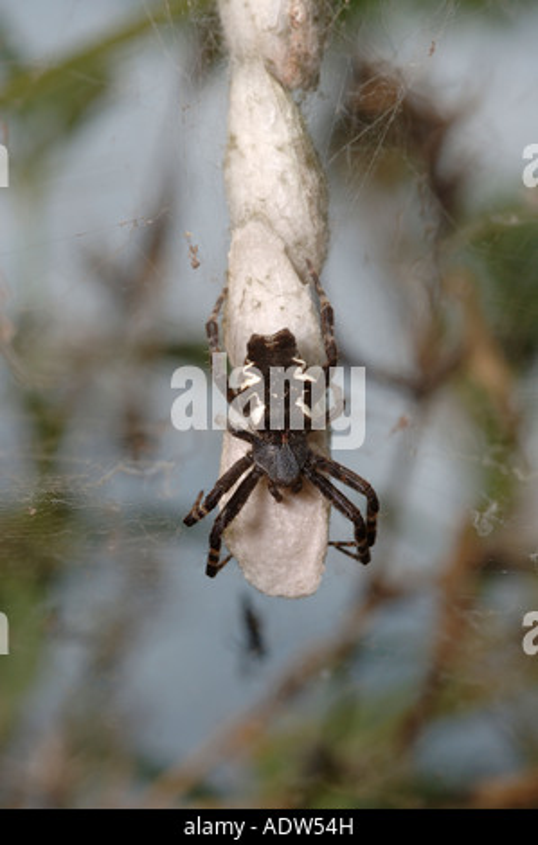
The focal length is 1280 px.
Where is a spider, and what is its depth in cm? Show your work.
Location: (285, 444)
Opposite edges: (310, 268), (331, 545)
Span in pixels = √((331 − 310)² + (545 − 268)²) = 278 px
Physical span ≈ 2.0 cm
Depth = focal length × physical span ÷ span in pixels = 1280 × 2.0 ÷ 278 = 9.2 cm
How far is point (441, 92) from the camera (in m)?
0.103
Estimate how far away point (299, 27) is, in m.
0.083
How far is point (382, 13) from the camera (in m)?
0.094
